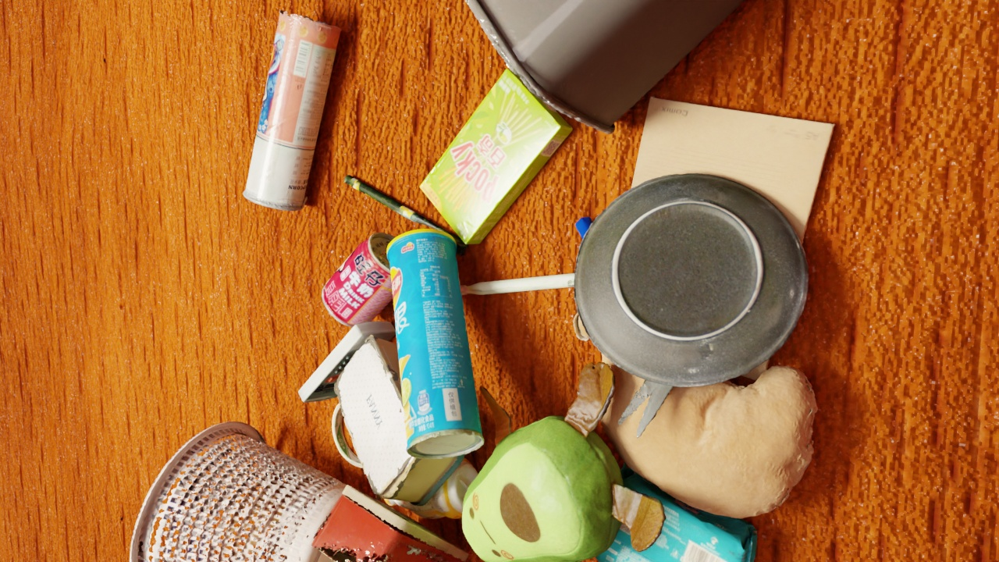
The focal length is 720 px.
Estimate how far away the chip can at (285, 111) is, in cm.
82.4
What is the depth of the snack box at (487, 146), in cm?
70.5
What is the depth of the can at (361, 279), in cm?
78.1
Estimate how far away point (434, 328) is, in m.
0.643
